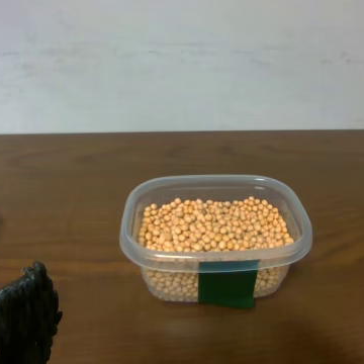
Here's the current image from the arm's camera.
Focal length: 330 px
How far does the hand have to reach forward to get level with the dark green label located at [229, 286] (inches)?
5.5 inches.

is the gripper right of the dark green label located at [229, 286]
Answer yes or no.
No.

